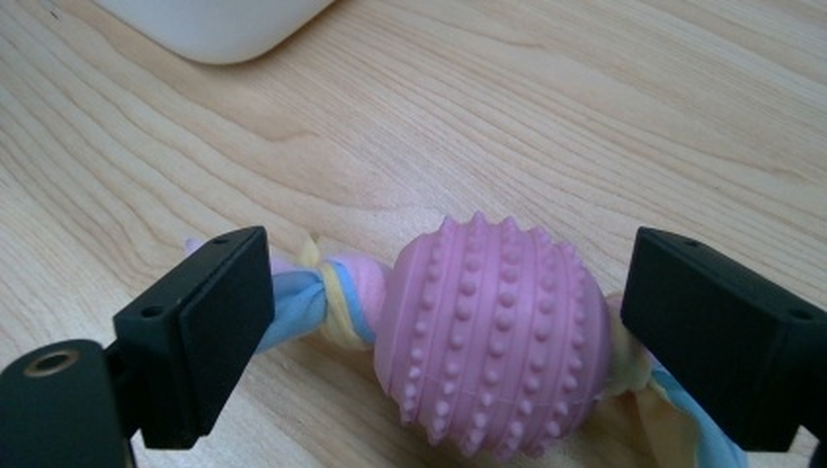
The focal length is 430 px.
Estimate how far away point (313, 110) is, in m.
0.17
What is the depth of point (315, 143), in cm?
16.3
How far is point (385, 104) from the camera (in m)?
0.17
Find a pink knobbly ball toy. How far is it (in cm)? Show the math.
Position in the image: (492, 338)
Edges: (383, 317), (607, 357)
Size in the image = sqrt((607 - 383)^2 + (357 - 317)^2) = 228 px
Real size ≈ 4.4 cm
Depth = focal length * real size / size in the image = 430 * 4.4 / 228 = 8.3 cm
